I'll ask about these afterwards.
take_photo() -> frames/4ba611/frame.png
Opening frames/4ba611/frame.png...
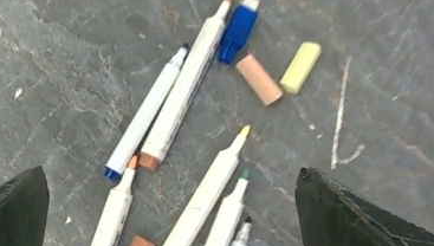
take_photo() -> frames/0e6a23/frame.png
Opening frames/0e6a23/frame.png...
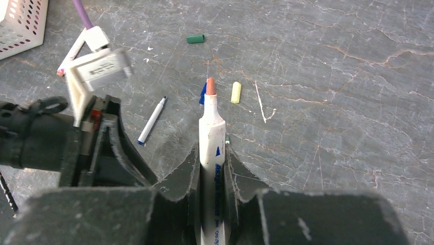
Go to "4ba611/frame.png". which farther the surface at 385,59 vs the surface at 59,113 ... The surface at 385,59
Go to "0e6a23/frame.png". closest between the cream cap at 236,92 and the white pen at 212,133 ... The white pen
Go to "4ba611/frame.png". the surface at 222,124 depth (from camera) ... 29.6 cm
